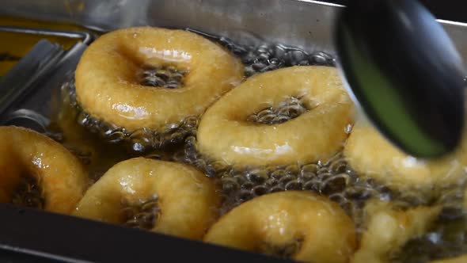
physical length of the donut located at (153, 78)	0.09 m
